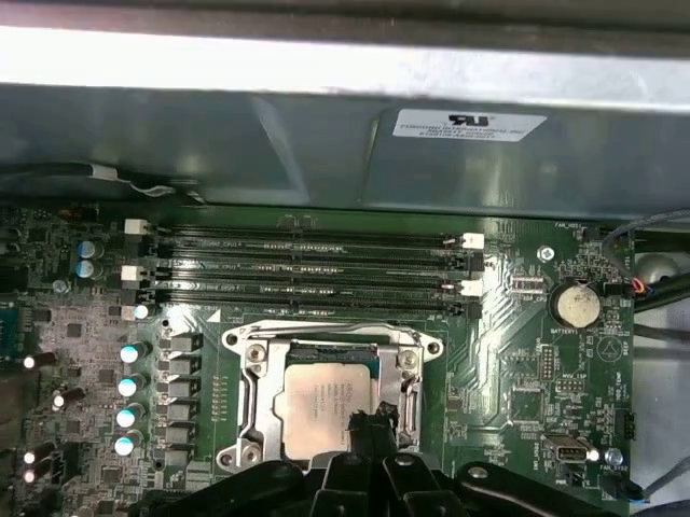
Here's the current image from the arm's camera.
pixel (80, 271) camera distance (mm):
194
the cpu @ (318, 404) z distance from camera (mm):
192
depth difference (pixel (591, 311) farther than pixel (392, 128)) (mm):
100
pixel (620, 165) range from camera (mm):
117
pixel (159, 373) depth estimate (mm):
201
